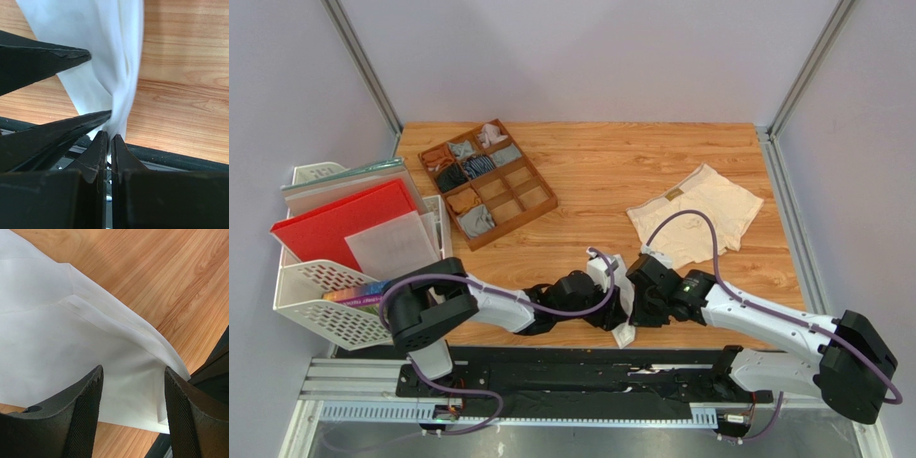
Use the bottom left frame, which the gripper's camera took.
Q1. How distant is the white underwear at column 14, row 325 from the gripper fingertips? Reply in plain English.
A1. The gap from the gripper tips to the white underwear at column 14, row 325 is around 8.3 centimeters.

